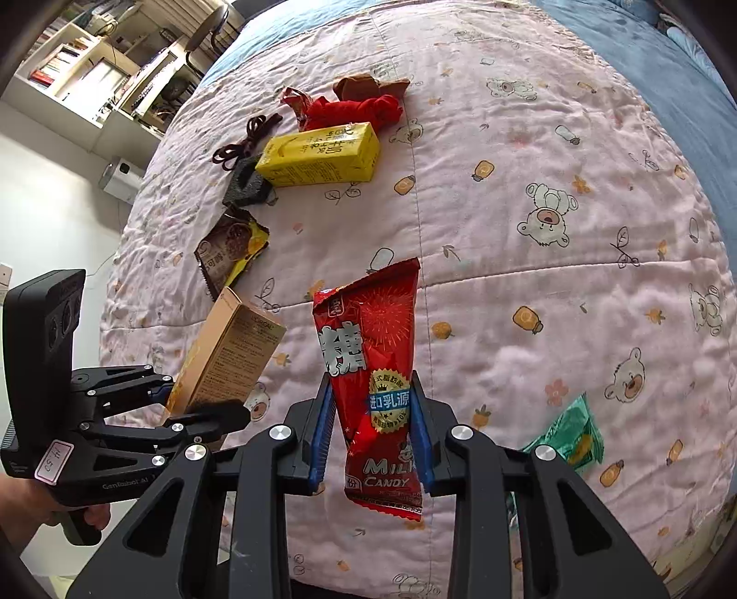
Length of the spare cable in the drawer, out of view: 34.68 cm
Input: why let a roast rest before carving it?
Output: Resting lets the juices settle back into the meat so fewer run out when it's cut.
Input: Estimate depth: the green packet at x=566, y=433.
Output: 132mm
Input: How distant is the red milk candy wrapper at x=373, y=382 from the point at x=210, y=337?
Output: 101mm
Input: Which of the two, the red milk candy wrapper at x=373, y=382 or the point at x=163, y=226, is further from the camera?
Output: the point at x=163, y=226
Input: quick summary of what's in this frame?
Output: Black grippers are working over a bed with a patterned quilt, where various packets and small boxes are scattered and a bookshelf is visible in the background.
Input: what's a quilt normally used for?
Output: A quilt is normally used to keep someone warm in bed.
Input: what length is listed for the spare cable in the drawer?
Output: The spare cable is listed as 34.68 cm long.
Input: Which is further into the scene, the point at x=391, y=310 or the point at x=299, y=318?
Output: the point at x=299, y=318
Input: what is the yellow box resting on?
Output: The yellow box is resting on the pink quilt.
